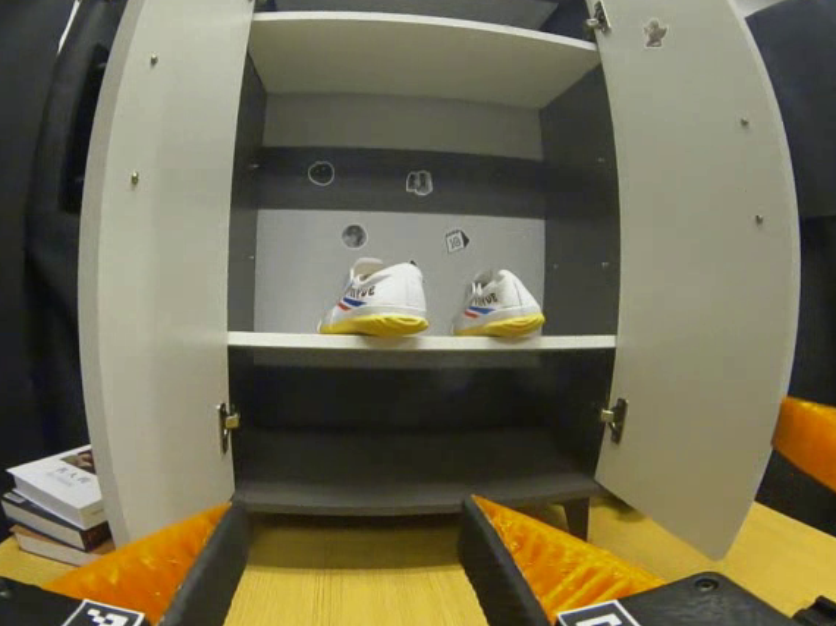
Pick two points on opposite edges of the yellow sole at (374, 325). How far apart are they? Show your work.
True size ≈ 12.0 cm
Endpoints: (324, 325), (429, 325)
Size in the image = 429 - 324 = 105 px
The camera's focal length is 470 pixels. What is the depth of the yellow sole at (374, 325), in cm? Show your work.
Depth = focal length · true size / size in the image = 470 · 12.0 / 105 = 53.7 cm
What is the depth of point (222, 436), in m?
0.50
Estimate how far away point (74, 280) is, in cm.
83.6
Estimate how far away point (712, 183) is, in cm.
33.5
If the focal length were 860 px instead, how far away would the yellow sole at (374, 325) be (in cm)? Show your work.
Depth = focal length · true size / size in the image = 860 · 12.0 / 105 = 98.3 cm
